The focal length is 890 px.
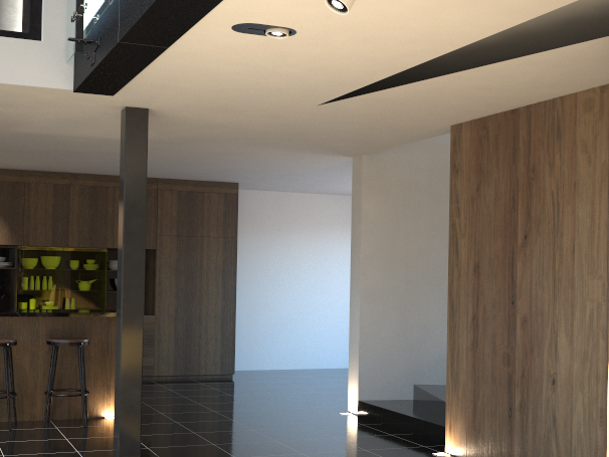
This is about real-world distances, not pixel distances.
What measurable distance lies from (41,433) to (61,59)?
338 centimetres

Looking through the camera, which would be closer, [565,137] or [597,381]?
[597,381]

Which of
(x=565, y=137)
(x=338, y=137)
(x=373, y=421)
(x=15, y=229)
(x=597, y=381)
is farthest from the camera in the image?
(x=15, y=229)

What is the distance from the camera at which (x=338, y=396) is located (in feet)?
34.7

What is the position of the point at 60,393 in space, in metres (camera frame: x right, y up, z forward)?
(-2.34, -1.58, 8.42)

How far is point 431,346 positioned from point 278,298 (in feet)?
14.5

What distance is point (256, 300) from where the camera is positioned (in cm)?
1329

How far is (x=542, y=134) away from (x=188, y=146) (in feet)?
12.3

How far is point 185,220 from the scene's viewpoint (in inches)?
472

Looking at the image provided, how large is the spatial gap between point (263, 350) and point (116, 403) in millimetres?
6622

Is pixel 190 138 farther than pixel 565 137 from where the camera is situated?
Yes

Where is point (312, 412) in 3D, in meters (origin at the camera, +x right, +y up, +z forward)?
(0.08, -1.93, 9.29)

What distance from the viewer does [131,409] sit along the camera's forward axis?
6.69 m

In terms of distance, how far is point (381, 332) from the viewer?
9.27m

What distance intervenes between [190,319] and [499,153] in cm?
623

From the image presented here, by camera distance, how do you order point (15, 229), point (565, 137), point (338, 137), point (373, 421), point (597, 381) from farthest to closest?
point (15, 229) > point (373, 421) > point (338, 137) > point (565, 137) > point (597, 381)

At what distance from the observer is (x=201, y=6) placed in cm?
418

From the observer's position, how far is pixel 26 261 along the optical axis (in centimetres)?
1150

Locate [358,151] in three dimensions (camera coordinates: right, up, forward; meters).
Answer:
(0.54, 0.77, 9.01)

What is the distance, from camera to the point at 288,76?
5699 mm

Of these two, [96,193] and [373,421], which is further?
[96,193]

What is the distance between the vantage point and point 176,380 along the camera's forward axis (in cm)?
1177

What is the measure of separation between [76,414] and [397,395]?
3.27 meters
